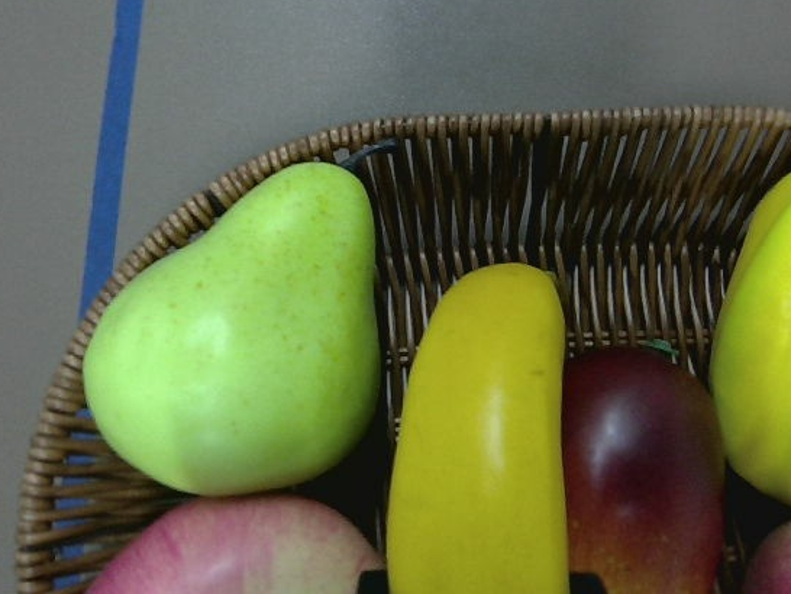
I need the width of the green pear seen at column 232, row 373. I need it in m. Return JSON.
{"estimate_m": 0.077}
